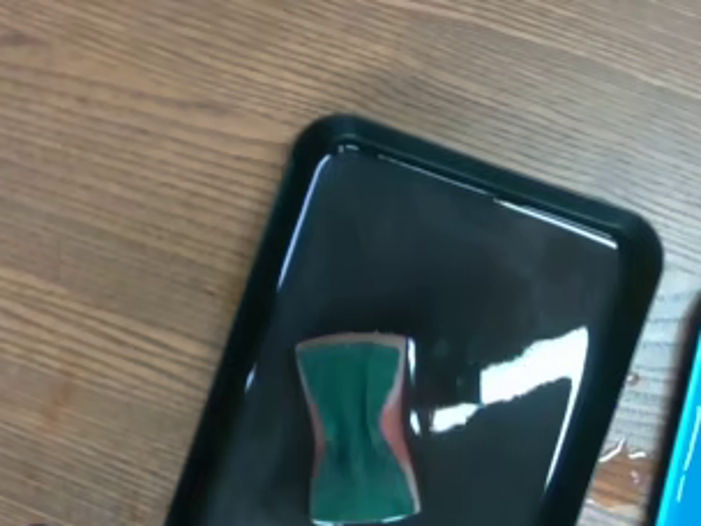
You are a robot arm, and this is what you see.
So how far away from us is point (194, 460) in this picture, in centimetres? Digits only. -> 38
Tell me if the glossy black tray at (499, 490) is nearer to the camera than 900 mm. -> Yes.
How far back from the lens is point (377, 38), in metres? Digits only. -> 0.41
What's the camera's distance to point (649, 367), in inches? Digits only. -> 15
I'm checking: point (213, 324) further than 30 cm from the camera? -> Yes.
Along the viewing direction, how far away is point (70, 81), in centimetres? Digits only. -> 42
